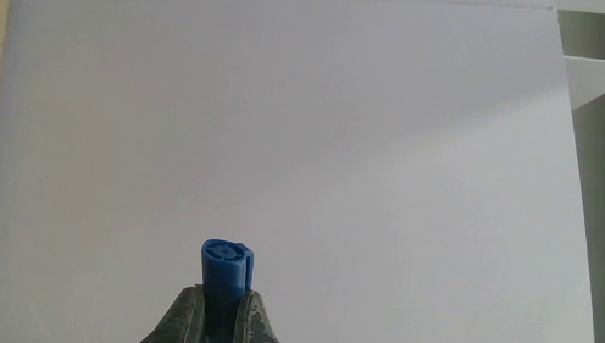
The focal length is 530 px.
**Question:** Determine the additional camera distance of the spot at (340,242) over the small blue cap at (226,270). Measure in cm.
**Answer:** 67.4 cm

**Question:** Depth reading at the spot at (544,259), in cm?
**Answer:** 82.5 cm

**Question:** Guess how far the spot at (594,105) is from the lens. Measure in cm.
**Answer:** 247.8 cm

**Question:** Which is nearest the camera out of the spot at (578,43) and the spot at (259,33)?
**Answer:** The spot at (259,33)

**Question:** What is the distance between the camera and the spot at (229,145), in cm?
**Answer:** 82.5 cm

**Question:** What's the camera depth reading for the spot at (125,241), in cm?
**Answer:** 77.0 cm

